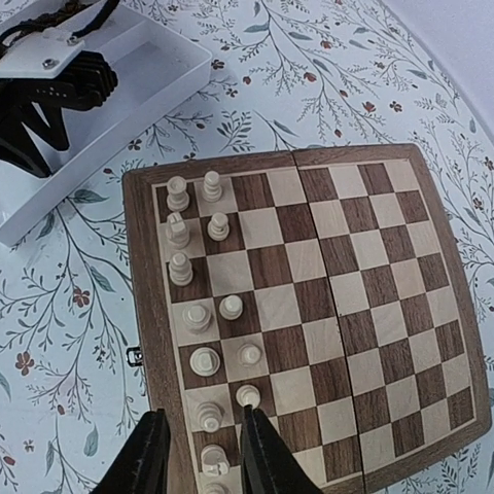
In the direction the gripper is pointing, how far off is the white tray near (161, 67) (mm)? Close to 331 millimeters.
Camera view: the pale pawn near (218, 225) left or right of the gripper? Right, I think.
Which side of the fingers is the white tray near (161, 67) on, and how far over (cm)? Looks like 4.0 centimeters left.
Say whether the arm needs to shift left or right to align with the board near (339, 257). The board near (339, 257)? right.
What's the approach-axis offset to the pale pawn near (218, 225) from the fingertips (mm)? Approx. 157 millimeters.
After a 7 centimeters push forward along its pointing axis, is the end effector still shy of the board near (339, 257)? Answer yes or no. yes
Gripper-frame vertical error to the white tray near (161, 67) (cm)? Shift 11.3 centimeters up.
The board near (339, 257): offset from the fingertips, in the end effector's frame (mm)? The gripper should go 108 millimeters right, 31 millimeters down and 164 millimeters forward.
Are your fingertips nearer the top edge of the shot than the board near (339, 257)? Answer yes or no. No.
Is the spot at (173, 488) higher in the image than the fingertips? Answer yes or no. No.
